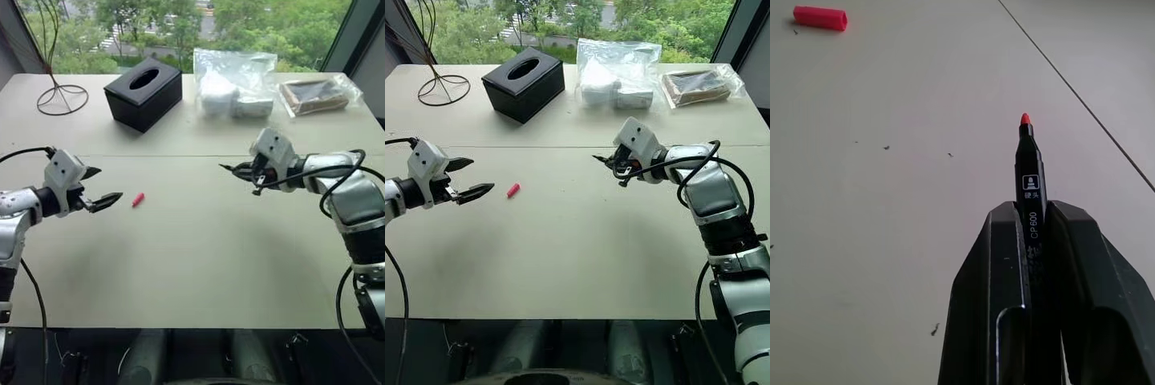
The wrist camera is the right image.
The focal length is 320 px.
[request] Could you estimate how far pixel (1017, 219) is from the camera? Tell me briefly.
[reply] Looks like 76mm.
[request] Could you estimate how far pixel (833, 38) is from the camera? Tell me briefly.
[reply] Looks like 245mm.
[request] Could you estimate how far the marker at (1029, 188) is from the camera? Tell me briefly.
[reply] Looks like 93mm.
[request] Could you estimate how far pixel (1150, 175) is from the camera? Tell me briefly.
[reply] Looks like 207mm.
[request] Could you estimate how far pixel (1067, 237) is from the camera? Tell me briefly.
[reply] Looks like 68mm.
